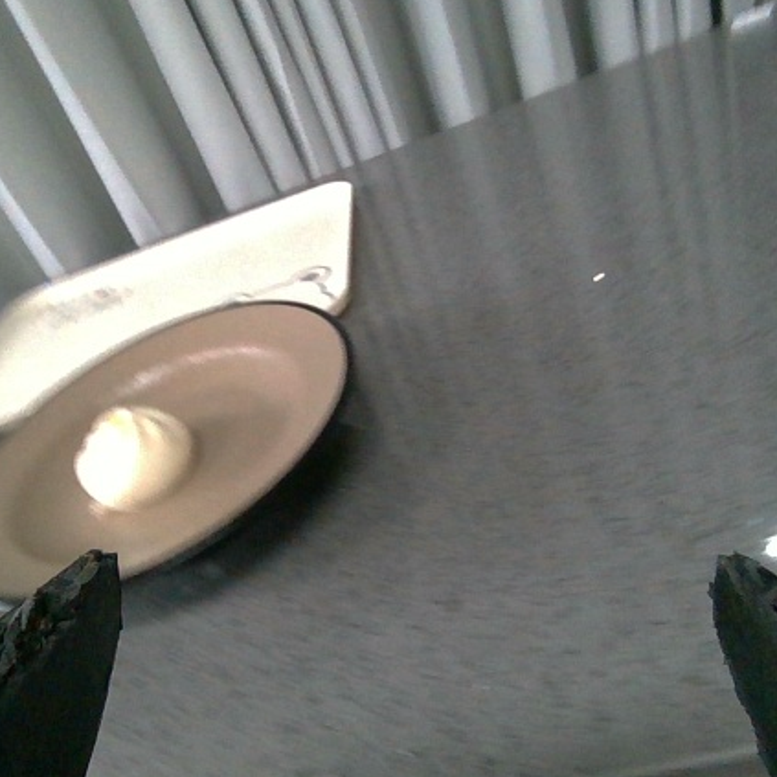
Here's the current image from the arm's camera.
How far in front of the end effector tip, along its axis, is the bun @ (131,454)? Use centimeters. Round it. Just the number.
21
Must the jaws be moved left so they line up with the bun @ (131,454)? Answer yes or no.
Yes
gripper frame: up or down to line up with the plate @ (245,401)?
down
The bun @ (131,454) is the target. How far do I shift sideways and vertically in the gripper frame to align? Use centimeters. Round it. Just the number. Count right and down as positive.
[-11, 12]
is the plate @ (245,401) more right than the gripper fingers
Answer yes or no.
No
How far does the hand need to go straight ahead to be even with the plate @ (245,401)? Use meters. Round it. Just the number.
0.28
